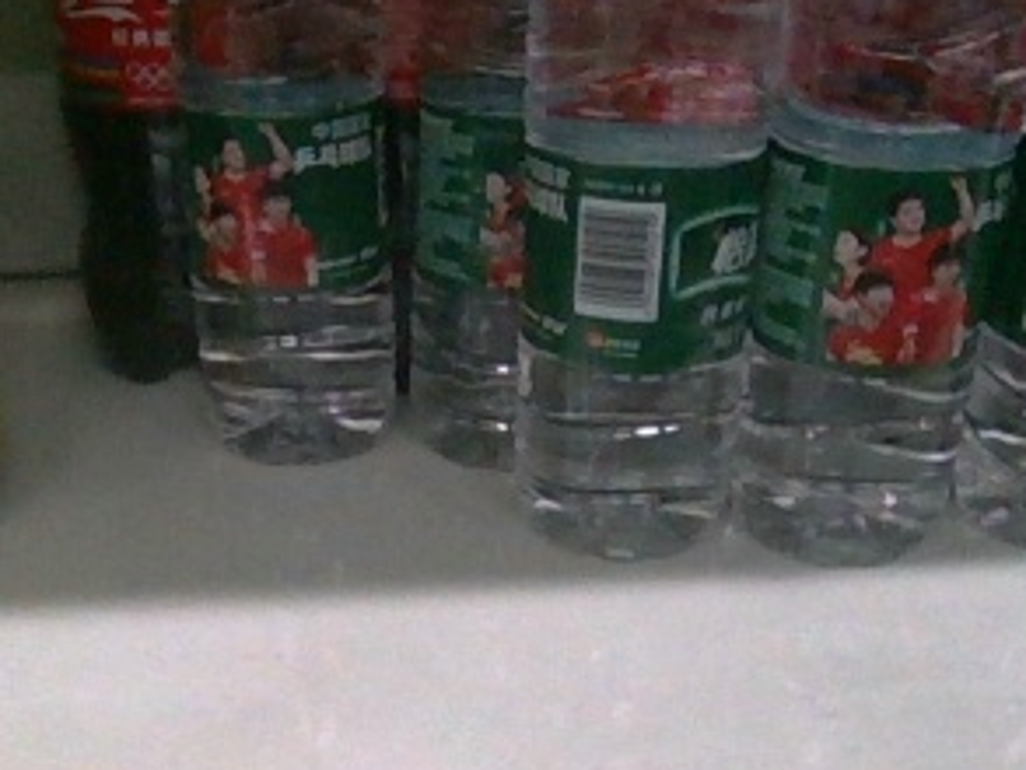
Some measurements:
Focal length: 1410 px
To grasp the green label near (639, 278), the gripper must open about 5.7 centimeters.
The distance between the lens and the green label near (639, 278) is 35.5 centimeters.
